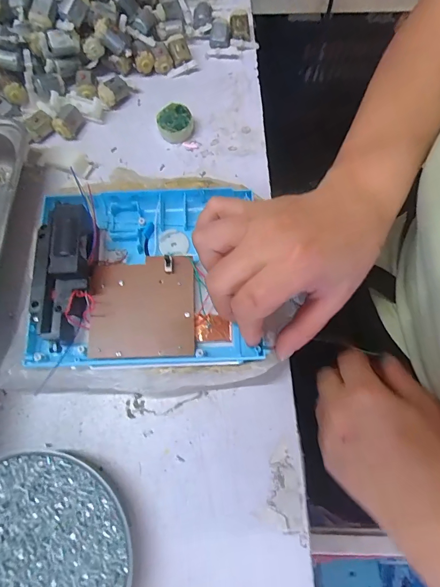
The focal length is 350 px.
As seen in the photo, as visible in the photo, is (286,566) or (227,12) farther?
(227,12)

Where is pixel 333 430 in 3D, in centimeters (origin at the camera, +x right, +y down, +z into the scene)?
(8.2, 9.9, 25.6)

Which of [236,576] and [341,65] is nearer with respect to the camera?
[236,576]

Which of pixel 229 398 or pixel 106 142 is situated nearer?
pixel 229 398

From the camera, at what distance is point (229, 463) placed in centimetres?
26.1

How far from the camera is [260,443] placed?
266 mm

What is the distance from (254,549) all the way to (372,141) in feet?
0.96

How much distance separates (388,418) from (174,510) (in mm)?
160

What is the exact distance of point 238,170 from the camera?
33.2 cm

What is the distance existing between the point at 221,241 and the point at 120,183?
112 millimetres

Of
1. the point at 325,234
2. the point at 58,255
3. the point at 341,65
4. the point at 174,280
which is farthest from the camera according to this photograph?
the point at 341,65

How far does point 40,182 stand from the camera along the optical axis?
1.070 ft

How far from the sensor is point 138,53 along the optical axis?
1.133 ft

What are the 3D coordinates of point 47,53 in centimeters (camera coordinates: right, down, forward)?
(-16.3, -22.7, 33.5)

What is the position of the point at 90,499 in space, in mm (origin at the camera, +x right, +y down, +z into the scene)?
(-88, 140, 241)

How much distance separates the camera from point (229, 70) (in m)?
0.37

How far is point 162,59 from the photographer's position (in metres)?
0.35

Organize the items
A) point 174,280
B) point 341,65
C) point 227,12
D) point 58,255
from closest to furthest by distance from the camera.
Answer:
point 58,255 → point 174,280 → point 227,12 → point 341,65

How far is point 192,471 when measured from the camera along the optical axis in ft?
0.85

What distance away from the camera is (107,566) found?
228 millimetres

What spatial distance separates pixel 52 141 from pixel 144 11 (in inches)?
6.23

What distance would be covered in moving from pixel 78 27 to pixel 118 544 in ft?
1.39

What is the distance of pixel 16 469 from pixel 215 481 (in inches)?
5.39
